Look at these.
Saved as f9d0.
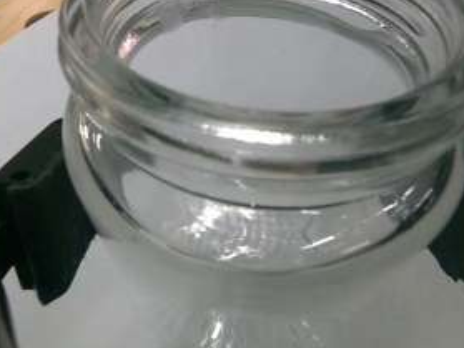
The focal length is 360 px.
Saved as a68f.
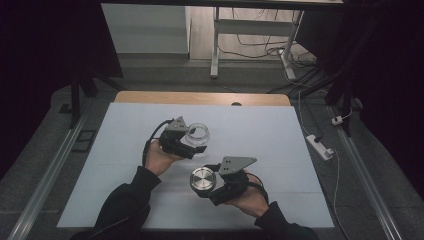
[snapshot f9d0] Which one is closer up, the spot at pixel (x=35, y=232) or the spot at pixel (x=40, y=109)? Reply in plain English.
The spot at pixel (x=35, y=232), by the look of it.
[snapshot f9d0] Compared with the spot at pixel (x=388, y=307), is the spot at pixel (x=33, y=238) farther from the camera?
No.
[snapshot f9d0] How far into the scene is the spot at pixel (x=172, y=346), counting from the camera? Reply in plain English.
Looks like 0.167 meters.
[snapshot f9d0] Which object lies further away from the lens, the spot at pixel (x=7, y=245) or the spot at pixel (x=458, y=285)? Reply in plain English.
Looks like the spot at pixel (x=458, y=285).
